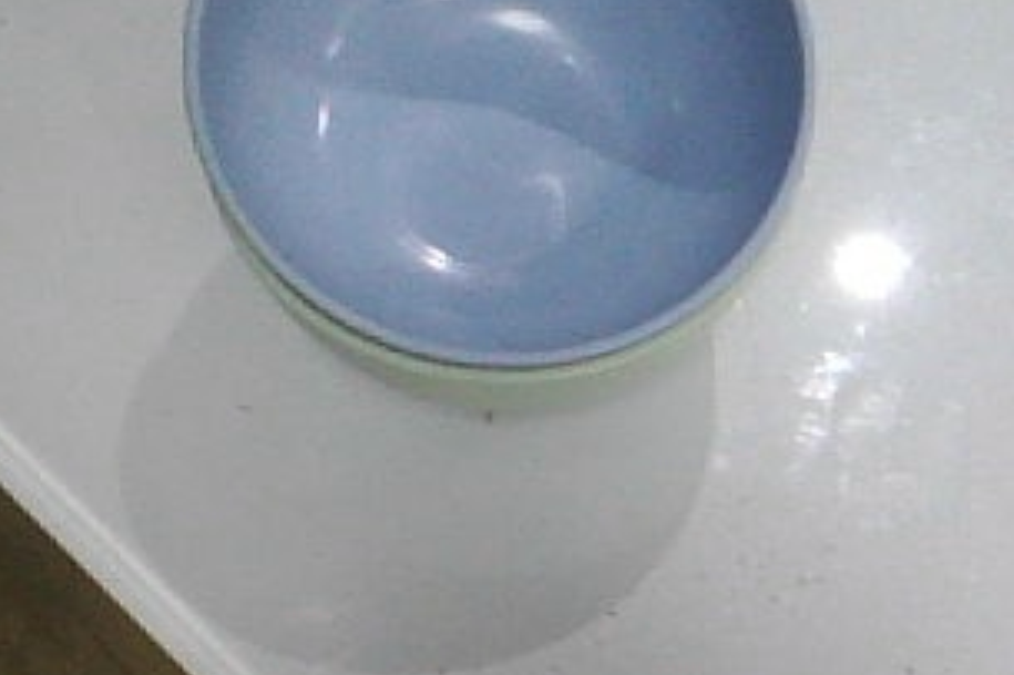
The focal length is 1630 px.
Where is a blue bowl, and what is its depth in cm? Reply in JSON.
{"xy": [497, 31], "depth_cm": 41.2}
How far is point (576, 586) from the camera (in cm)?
38.4
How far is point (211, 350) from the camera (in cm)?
40.8
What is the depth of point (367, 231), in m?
0.403
